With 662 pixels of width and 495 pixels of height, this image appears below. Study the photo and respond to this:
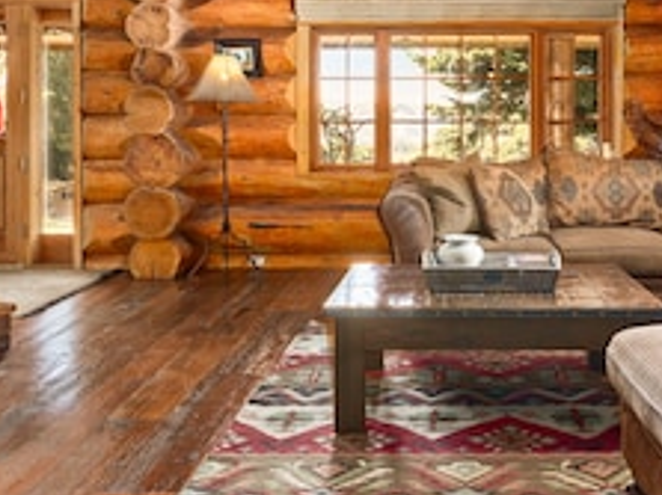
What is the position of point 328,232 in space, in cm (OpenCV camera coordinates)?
(1, -13, 673)

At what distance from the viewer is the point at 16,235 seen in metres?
7.26

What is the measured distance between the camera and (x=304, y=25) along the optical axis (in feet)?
21.7

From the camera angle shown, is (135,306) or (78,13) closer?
(135,306)

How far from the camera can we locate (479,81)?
6.55 m

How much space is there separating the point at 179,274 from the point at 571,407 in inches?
148

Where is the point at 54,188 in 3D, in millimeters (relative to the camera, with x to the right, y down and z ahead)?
(-2706, -657, 9656)

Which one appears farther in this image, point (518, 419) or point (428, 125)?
point (428, 125)

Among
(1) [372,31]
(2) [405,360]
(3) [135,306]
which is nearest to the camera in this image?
(2) [405,360]

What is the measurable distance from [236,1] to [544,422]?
4481 millimetres

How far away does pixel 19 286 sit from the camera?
21.0 feet

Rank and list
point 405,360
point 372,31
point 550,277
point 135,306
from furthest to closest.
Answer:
1. point 372,31
2. point 135,306
3. point 405,360
4. point 550,277

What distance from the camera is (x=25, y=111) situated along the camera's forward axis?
7083 mm

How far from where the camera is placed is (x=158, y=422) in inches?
135

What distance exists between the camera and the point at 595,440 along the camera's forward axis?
2989 millimetres

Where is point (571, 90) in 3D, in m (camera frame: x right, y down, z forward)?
(1.82, -1.18, 6.47)

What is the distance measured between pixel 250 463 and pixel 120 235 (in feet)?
13.9

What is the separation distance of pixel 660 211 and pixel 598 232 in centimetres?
47

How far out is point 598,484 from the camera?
2.62 metres

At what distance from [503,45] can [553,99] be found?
555mm

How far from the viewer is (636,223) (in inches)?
192

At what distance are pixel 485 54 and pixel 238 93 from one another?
1.83 meters

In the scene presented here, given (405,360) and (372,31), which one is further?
(372,31)
